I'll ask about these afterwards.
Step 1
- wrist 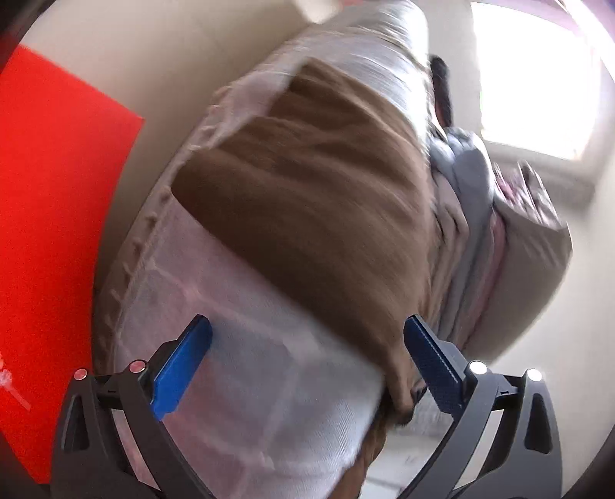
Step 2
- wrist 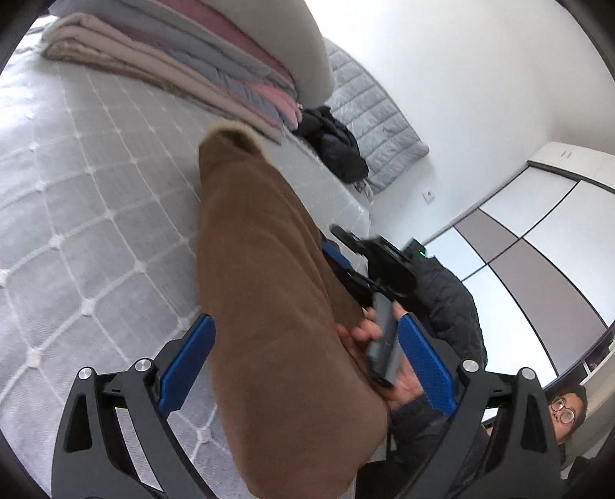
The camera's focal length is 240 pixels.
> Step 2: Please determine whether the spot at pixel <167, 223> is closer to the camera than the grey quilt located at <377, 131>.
yes
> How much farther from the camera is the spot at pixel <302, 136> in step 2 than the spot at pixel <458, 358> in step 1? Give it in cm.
111.4 centimeters
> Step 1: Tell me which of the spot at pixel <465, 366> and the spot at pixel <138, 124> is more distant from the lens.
the spot at pixel <138, 124>
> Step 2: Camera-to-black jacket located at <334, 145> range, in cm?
120.1 centimeters
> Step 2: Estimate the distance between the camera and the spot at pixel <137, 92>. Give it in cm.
30.1 centimeters
